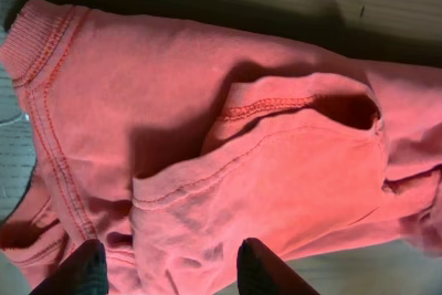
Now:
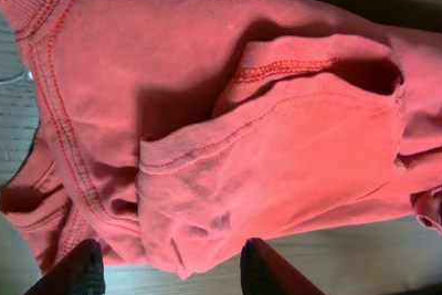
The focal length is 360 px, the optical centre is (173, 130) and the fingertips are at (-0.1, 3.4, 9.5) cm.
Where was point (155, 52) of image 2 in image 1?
[145, 94]
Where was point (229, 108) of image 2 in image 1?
[216, 145]
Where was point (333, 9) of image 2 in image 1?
[311, 48]
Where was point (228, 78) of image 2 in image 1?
[215, 117]
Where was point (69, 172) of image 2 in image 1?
[65, 208]
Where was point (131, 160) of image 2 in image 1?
[125, 194]
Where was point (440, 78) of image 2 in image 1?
[418, 109]
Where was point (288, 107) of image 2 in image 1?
[274, 141]
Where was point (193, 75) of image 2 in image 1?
[182, 114]
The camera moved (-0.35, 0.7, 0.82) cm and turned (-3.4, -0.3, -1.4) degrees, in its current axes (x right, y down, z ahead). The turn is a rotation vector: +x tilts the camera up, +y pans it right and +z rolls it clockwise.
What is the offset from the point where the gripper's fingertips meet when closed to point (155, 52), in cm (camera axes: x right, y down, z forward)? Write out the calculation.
In image 1: (145, 94)
Lens distortion: small
Corrected for the turn = (145, 94) rotated by (3.4, 0.3, 1.4) degrees = (148, 72)
Parallax in y = 72 - 52 = 20 px
Pixels from centre = 72 - 130 = -58 px
Depth = (focal length · move down - pixels from centre · move ahead) / parallax = (360 · 0.7 - (-58) · 0.82) / 20 = (252 - (-47.56)) / 20 = 299.56 / 20 = 15.0 cm
Right of the camera = (x - centre x) · depth / focal length = (155 - 173) · 15.0 / 360 = -0.8 cm
Down from the camera = (y - centre y) · depth / focal length = (52 - 130) · 15.0 / 360 = -3.2 cm
Offset = (right, down, depth) - fingertips = (-0.8, -3.2, 15.0) - (-0.1, 3.4, 9.5) = (-0.7, -6.6, 5.5) cm
Between the fingers? no
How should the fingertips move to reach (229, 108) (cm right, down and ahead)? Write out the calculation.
In image 1: (216, 145)
Lens distortion: small
Corrected for the turn = (216, 145) rotated by (3.4, 0.3, 1.4) degrees = (218, 125)
Parallax in y = 125 - 108 = 17 px
Pixels from centre = 125 - 130 = -5 px
Depth = (focal length · move down - pixels from centre · move ahead) / parallax = (360 · 0.7 - (-5) · 0.82) / 17 = (252 - (-4.1)) / 17 = 256.1 / 17 = 15.1 cm
Right of the camera = (x - centre x) · depth / focal length = (229 - 173) · 15.1 / 360 = 2.3 cm
Down from the camera = (y - centre y) · depth / focal length = (108 - 130) · 15.1 / 360 = -0.9 cm
Offset = (right, down, depth) - fingertips = (2.3, -0.9, 15.1) - (-0.1, 3.4, 9.5) = (2.4, -4.3, 5.6) cm
Between the fingers? no
